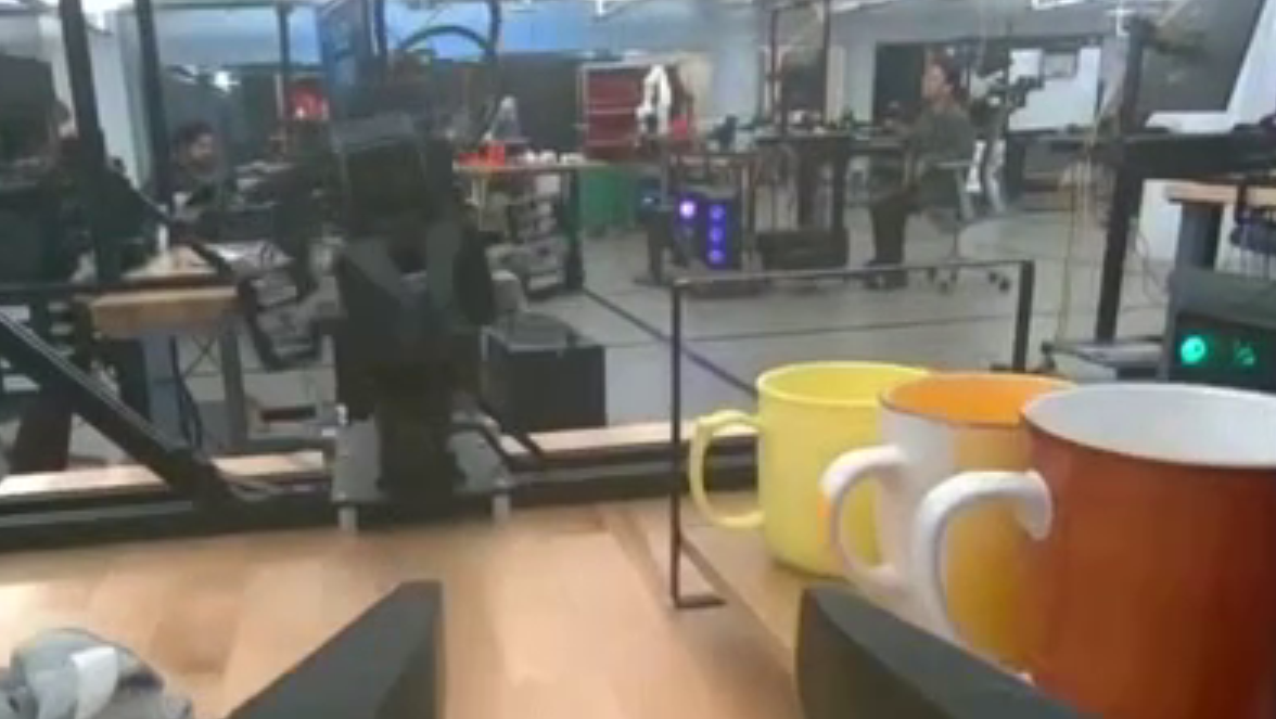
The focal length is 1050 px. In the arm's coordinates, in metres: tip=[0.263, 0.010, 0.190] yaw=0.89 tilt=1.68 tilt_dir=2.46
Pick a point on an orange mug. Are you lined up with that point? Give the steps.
Orange mug: pixel (1144, 496)
Spot straight below the gripper: below the picture
Error right in the picture ≈ 0.173 m
Error up in the picture ≈ 0.190 m
Picture right, in the arm's axes = (cos(yaw), sin(yaw)) = (cos(0.89), sin(0.89)) = (0.629, 0.777)
Picture up, in the arm's axes = (-sin(yaw), cos(yaw)) = (-0.777, 0.629)
Move = error right × picture right + error up × picture up = 0.173 × (0.629, 0.777) + 0.190 × (-0.777, 0.629) = (-0.039, 0.254) m
Target = tip + move = (0.263, 0.010) + (-0.039, 0.254) = (0.224, 0.264) m
Distance to move = √((-0.039)² + 0.254²) = 0.257 m
Lined up (within 0.02 m)? 0.257 ≥ 0.02, so no
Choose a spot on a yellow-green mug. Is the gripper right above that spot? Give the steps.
Yellow-green mug: pixel (818, 398)
Spot straight below the gripper: below the picture
Error right in the picture ≈ 0.132 m
Error up in the picture ≈ 0.372 m
Picture right, in the arm's axes = (cos(yaw), sin(yaw)) = (cos(0.89), sin(0.89)) = (0.629, 0.777)
Picture up, in the arm's axes = (-sin(yaw), cos(yaw)) = (-0.777, 0.629)
Move = error right × picture right + error up × picture up = 0.132 × (0.629, 0.777) + 0.372 × (-0.777, 0.629) = (-0.206, 0.337) m
Target = tip + move = (0.263, 0.010) + (-0.206, 0.337) = (0.057, 0.347) m
Distance to move = √((-0.206)² + 0.337²) = 0.395 m
Lined up (within 0.02 m)? 0.395 ≥ 0.02, so no
